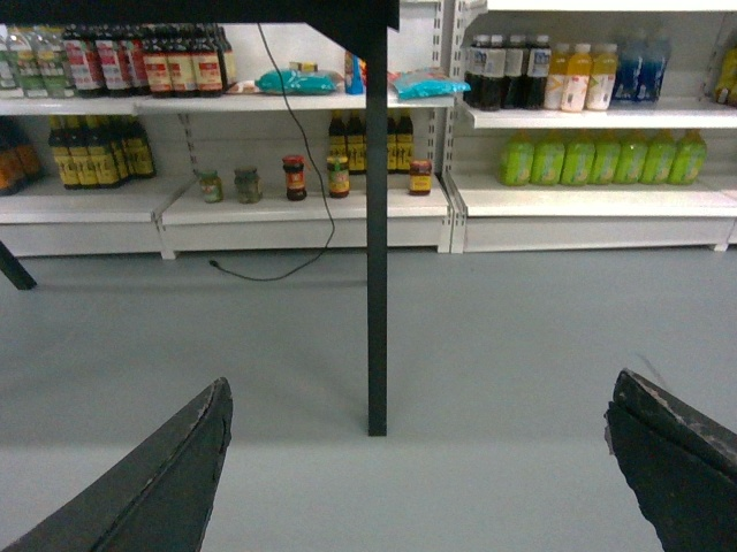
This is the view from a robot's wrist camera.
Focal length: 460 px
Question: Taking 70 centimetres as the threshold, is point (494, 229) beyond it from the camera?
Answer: Yep

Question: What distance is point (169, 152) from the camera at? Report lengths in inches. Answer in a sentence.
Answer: From the lens, point (169, 152) is about 68.8 inches away.

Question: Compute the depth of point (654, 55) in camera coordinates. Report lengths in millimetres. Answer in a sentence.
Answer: Point (654, 55) has a depth from the camera of 1500 millimetres.

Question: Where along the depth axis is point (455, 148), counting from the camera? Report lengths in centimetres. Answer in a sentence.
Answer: Point (455, 148) appears at a camera distance of 173.9 centimetres.

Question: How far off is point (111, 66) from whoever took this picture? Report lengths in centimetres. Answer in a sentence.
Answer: Seen from the camera, point (111, 66) lies at a depth of 138.2 centimetres.

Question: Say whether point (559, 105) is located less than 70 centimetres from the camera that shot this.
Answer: Nope

